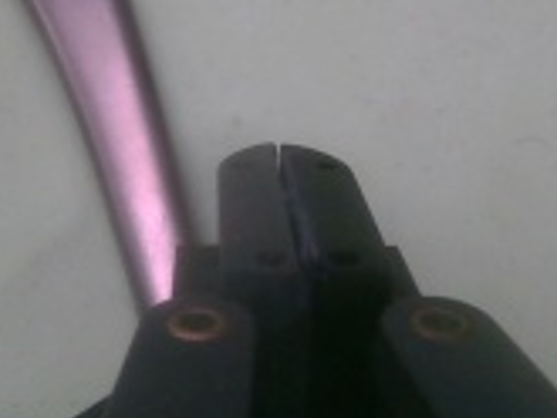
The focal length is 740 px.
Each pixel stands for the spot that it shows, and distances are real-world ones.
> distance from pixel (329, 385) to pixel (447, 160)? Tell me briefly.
Somewhere around 0.057 m.
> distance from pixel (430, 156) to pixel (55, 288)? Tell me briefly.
Somewhere around 0.064 m.
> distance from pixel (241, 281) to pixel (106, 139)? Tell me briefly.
Somewhere around 0.048 m.
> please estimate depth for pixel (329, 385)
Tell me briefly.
Roughly 0.080 m.
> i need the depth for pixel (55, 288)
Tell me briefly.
The depth is 0.108 m.
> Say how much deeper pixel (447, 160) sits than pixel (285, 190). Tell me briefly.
Pixel (447, 160) is farther by 0.033 m.
